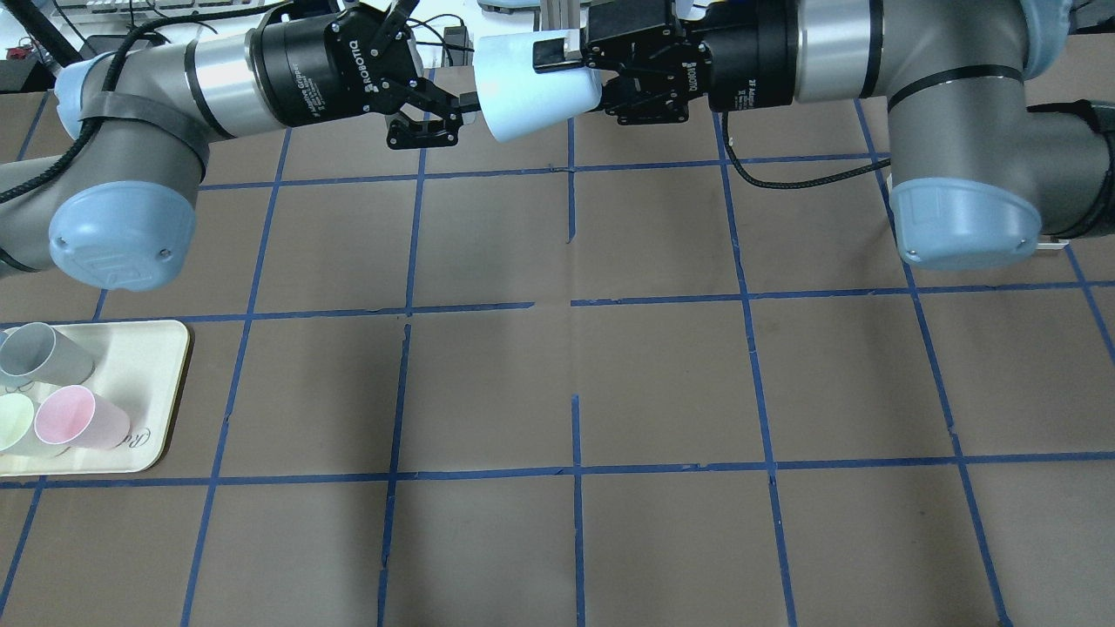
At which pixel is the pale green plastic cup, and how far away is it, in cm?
(16, 412), 80.0 cm
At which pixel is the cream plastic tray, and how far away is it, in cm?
(140, 362), 87.8 cm
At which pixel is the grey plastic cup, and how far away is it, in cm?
(34, 349), 84.3 cm
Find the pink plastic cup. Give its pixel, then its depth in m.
(68, 414), 0.810 m
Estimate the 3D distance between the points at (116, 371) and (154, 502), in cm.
21.2
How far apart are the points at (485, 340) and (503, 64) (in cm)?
47.9
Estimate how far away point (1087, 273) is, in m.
0.864
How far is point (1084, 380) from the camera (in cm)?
80.1
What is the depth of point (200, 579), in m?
0.757
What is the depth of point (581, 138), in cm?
100.2
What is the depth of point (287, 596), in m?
0.743
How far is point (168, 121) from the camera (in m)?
0.431
